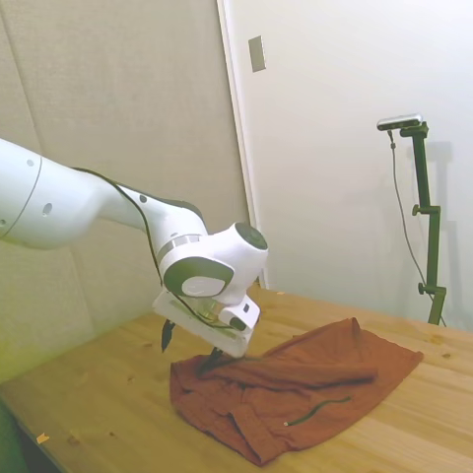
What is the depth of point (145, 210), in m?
0.629
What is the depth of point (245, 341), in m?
0.726
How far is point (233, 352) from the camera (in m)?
0.751
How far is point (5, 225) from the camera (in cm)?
42.2
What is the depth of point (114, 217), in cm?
60.7
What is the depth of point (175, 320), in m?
0.750
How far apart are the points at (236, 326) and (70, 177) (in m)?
0.377
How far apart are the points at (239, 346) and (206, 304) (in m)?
0.117
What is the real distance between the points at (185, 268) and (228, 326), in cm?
18.2
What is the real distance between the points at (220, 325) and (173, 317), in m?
0.093
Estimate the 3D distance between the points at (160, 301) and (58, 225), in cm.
32.1
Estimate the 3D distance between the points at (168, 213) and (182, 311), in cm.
20.1
